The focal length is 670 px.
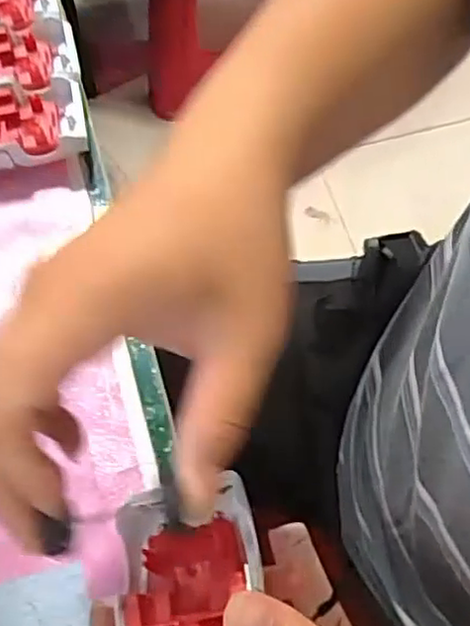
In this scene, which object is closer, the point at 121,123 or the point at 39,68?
the point at 39,68

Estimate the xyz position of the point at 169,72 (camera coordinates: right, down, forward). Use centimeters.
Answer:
(-12.9, -47.2, 132.2)

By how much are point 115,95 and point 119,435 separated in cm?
109.7

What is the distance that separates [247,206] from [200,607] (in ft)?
0.489

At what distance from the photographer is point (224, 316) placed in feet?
0.696

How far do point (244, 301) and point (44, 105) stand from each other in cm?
28.5

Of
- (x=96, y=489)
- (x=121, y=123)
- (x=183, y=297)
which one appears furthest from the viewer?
(x=121, y=123)

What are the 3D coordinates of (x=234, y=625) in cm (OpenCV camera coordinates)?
(0.0, 9.7, 20.4)

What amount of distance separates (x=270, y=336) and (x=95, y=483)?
0.175m

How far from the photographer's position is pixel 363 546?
41.5 cm

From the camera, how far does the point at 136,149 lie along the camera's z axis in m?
1.323

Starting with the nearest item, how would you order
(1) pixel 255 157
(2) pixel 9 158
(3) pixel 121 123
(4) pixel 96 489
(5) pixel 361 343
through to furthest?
1. (1) pixel 255 157
2. (4) pixel 96 489
3. (2) pixel 9 158
4. (5) pixel 361 343
5. (3) pixel 121 123

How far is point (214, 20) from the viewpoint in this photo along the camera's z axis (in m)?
1.625

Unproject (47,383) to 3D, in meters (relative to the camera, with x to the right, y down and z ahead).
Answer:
(-0.054, 0.020, 0.188)

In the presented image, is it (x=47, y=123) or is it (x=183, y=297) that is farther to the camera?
(x=47, y=123)

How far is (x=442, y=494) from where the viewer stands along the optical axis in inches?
12.30

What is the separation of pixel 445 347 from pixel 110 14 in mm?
1432

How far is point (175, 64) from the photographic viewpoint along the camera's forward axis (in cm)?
129.9

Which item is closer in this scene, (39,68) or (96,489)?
(96,489)

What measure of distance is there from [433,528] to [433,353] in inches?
3.52

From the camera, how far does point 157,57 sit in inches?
52.00

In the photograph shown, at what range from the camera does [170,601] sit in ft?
0.818

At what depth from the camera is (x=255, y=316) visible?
8.60 inches
